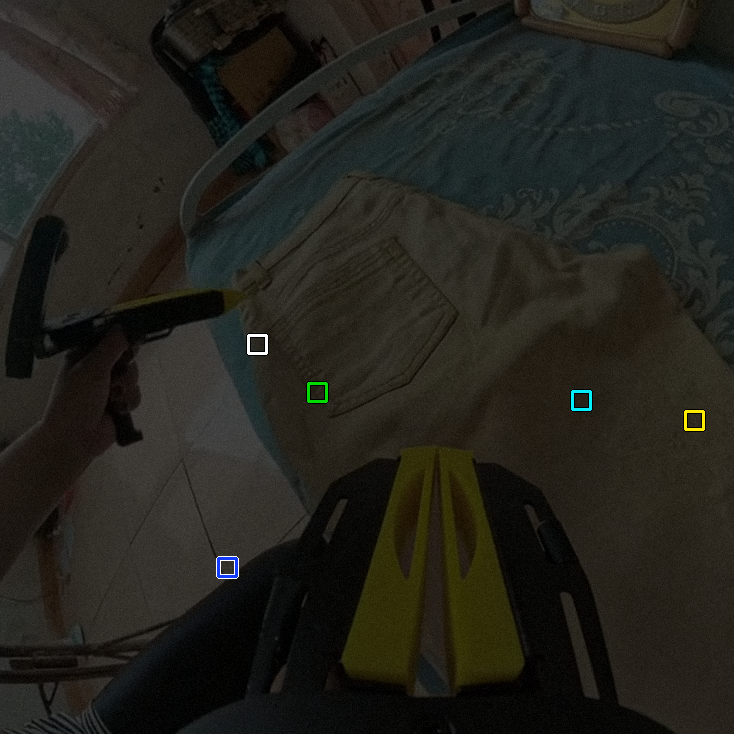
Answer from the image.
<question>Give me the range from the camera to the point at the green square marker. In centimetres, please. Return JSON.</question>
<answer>{"value_cm": 27.6}</answer>
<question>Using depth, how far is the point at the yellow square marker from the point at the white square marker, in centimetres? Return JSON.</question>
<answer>{"value_cm": 34.0}</answer>
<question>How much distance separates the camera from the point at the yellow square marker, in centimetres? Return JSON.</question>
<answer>{"value_cm": 14.7}</answer>
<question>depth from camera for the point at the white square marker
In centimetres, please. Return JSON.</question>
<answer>{"value_cm": 32.6}</answer>
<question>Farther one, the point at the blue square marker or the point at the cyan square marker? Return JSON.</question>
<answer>{"value": "point at the blue square marker"}</answer>
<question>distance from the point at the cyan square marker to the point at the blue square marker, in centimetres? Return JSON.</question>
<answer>{"value_cm": 111.1}</answer>
